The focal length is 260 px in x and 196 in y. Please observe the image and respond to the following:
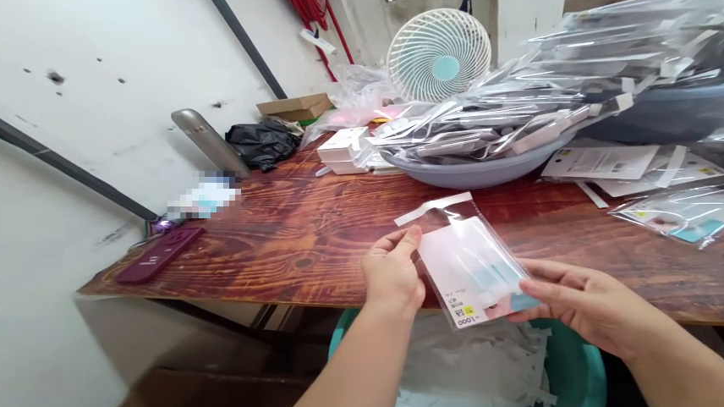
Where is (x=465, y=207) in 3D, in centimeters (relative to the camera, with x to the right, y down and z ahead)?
(12.1, 0.6, 29.4)

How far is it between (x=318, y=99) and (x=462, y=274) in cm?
94.4

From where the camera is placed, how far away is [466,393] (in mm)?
308

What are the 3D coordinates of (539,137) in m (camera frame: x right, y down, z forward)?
(0.231, -0.114, 0.321)

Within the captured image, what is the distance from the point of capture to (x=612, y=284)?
0.19 meters

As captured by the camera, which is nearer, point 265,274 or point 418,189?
point 265,274

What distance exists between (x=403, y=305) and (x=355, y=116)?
2.842 feet

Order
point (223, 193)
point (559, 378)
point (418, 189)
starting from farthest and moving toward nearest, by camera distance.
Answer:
point (223, 193), point (418, 189), point (559, 378)

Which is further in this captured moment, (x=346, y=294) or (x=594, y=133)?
(x=594, y=133)

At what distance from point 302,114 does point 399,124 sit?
23.00 inches

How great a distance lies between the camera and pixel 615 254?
0.27 meters

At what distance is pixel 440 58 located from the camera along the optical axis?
518mm

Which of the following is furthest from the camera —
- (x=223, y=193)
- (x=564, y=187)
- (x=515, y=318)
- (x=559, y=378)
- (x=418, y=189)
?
(x=223, y=193)

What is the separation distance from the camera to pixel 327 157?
663 mm

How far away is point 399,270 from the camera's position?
0.848 ft

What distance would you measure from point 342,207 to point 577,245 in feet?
1.34

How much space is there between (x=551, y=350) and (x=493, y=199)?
29.7 cm

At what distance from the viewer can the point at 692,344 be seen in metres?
0.15

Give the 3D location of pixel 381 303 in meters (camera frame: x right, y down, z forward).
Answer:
(0.020, 0.127, 0.249)

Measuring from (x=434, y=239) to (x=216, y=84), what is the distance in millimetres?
996

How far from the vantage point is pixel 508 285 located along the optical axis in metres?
0.23

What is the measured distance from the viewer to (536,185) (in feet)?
1.37
